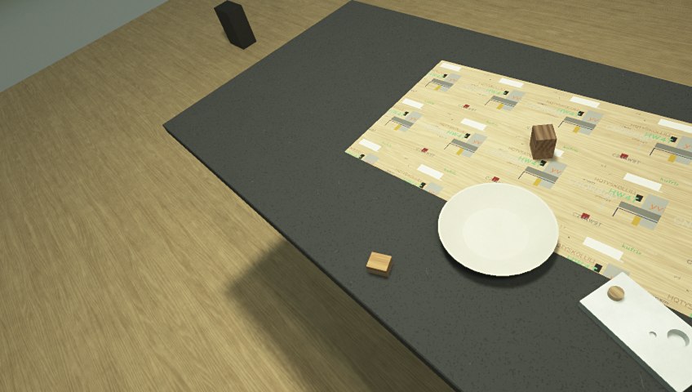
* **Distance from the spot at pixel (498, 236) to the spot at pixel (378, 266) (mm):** 195 mm
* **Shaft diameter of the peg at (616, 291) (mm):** 18 mm
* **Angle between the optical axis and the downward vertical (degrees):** 42°
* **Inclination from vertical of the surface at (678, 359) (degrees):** 90°
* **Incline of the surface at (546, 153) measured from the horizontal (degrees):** 90°
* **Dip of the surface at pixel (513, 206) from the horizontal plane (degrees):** 26°
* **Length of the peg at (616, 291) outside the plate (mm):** 8 mm
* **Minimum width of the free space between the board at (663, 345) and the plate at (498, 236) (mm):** 65 mm
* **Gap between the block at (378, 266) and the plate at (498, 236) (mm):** 81 mm
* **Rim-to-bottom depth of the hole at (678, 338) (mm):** 12 mm
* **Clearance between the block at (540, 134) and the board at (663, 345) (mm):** 237 mm
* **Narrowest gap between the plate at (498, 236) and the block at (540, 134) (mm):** 90 mm
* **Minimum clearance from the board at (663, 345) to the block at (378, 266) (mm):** 264 mm
